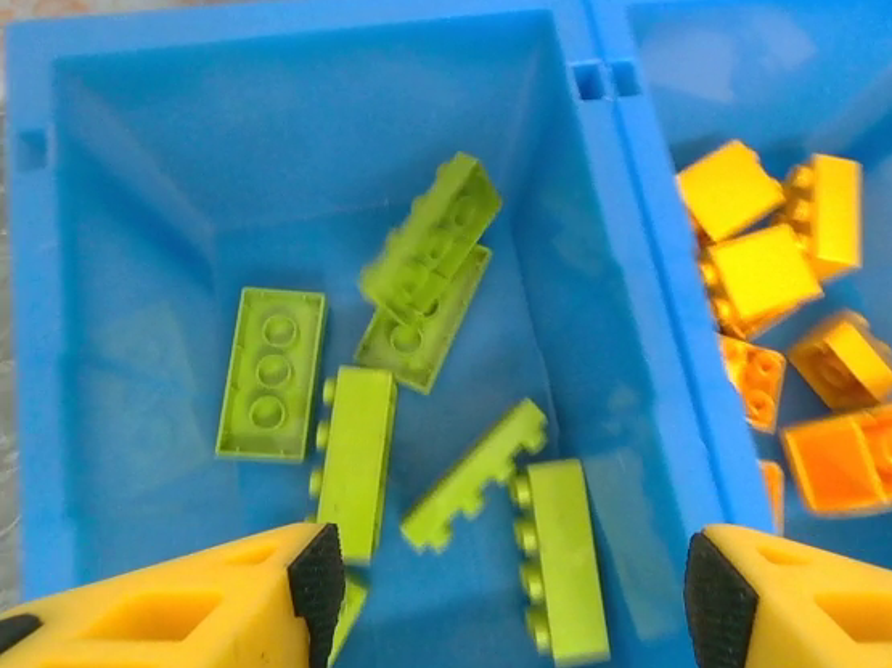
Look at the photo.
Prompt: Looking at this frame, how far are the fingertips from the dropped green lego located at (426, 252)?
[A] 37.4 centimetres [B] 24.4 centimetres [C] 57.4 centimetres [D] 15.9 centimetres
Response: [D] 15.9 centimetres

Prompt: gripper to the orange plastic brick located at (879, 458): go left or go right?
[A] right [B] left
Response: [A] right

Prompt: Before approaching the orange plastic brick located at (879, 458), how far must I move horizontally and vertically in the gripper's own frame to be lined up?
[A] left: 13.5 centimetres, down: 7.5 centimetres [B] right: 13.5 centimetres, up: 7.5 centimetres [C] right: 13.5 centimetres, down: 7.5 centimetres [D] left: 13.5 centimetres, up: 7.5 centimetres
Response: [C] right: 13.5 centimetres, down: 7.5 centimetres

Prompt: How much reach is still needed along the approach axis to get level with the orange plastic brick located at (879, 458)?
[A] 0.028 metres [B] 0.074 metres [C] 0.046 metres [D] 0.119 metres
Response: [D] 0.119 metres

